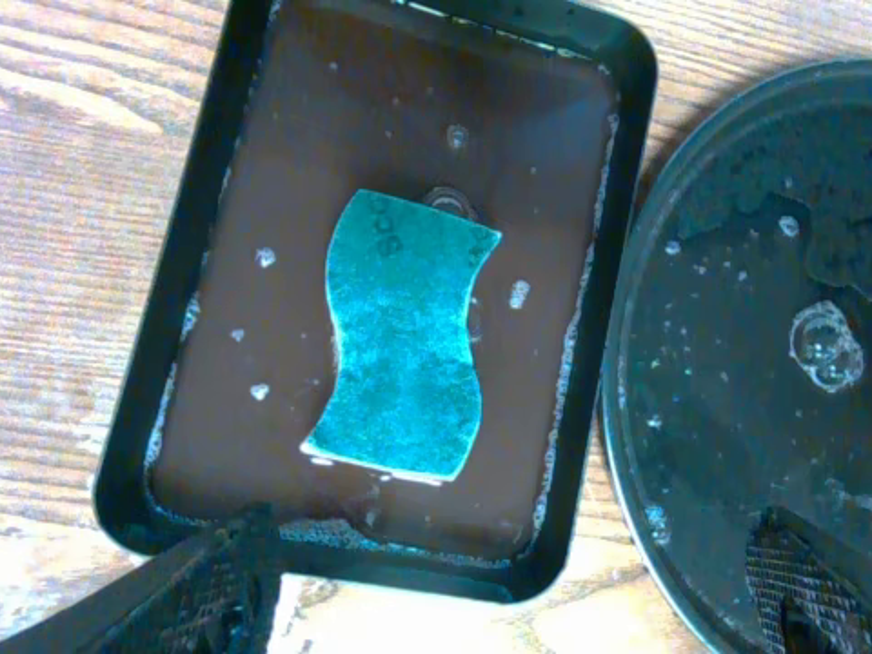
**Question:** Align with the sponge at (409, 253): left or right? Answer in a sentence.
**Answer:** The sponge at (409, 253) lies to the gripper's left.

**Question:** The rectangular tray at (349, 79) on the left side of the tool? True or false?
**Answer:** true

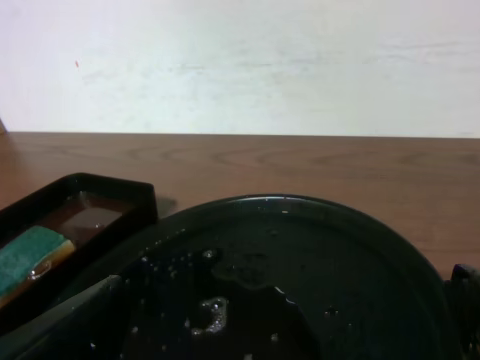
**Question:** Align with the small rectangular black tray at (127, 196): left or right? Answer in a sentence.
**Answer:** The small rectangular black tray at (127, 196) lies to the gripper's left.

